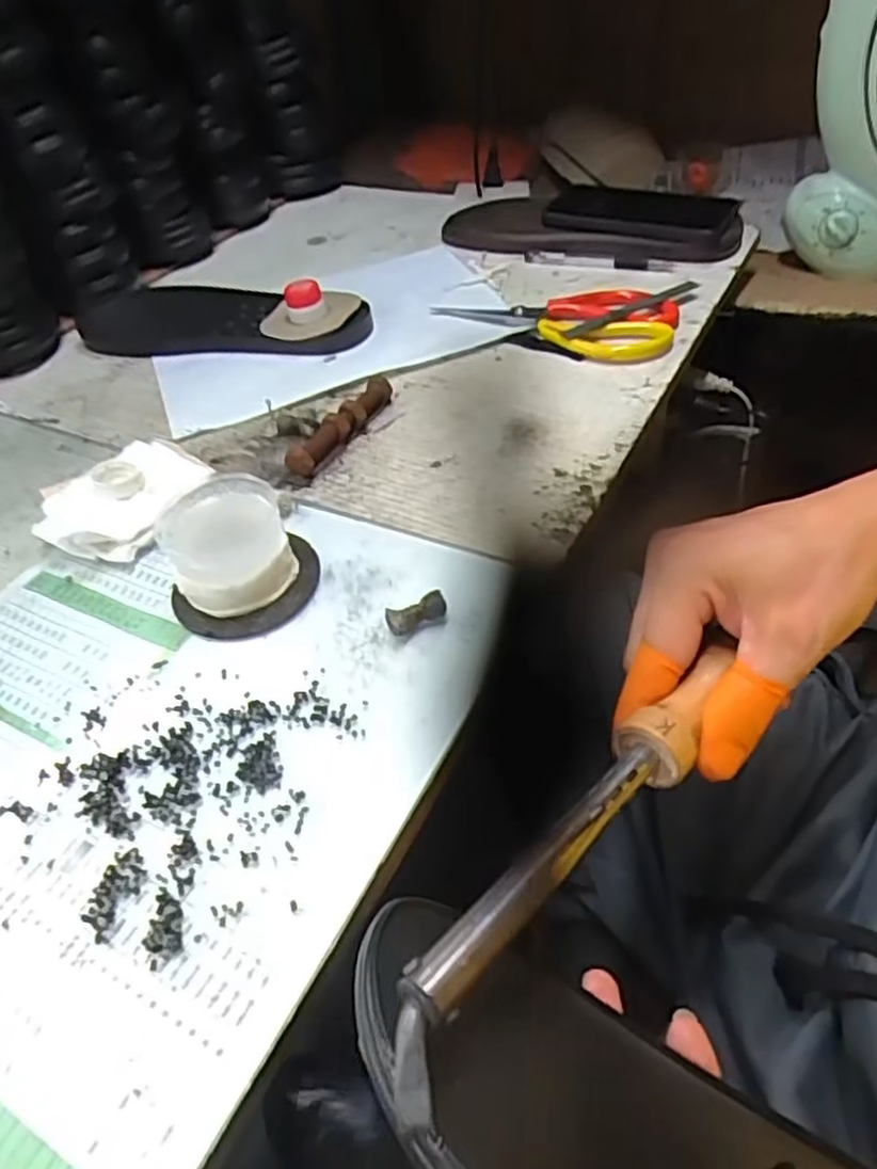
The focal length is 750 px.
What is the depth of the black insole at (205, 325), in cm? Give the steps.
Edge pixels: (75, 321), (372, 321)
True size across the line of sight ≈ 25.8 cm
Apparent size = 372 - 75 = 297 px
Depth = focal length × true size / apparent size = 750 × 25.8 / 297 = 65.2 cm
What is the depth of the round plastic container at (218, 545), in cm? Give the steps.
Edge pixels: (202, 484), (256, 611)
True size across the line of sight ≈ 7.7 cm
Apparent size = √((256 - 202)² + (611 - 484)²) = 138 px
Depth = focal length × true size / apparent size = 750 × 7.7 / 138 = 41.8 cm
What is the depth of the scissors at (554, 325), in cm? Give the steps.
Edge pixels: (432, 314), (680, 314)
True size across the line of sight ≈ 20.3 cm
Apparent size = 680 - 432 = 248 px
Depth = focal length × true size / apparent size = 750 × 20.3 / 248 = 61.4 cm
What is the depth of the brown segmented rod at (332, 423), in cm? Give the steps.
Edge pixels: (288, 474), (388, 380)
True size across the line of sight ≈ 9.6 cm
Apparent size = √((388 - 288)² + (474 - 380)²) = 137 px
Depth = focal length × true size / apparent size = 750 × 9.6 / 137 = 52.6 cm
